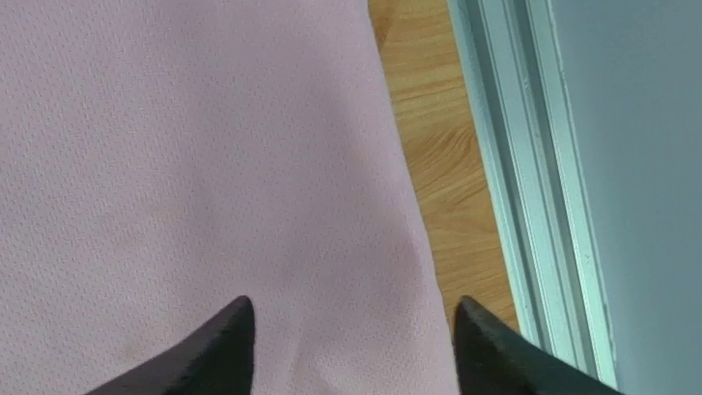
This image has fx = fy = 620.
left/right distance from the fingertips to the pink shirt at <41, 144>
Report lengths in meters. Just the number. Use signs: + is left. 0.078
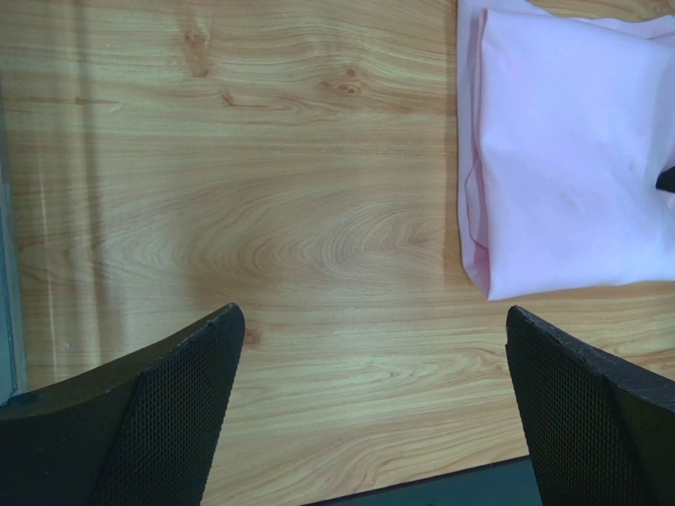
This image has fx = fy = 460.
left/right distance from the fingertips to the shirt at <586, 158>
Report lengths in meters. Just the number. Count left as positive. -0.153
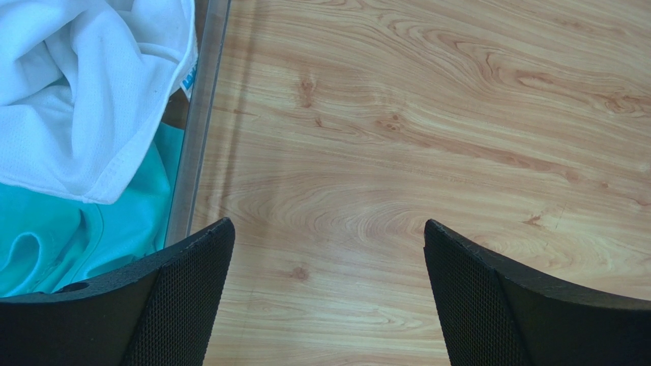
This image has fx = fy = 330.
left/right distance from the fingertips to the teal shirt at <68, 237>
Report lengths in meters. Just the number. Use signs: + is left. 0.179
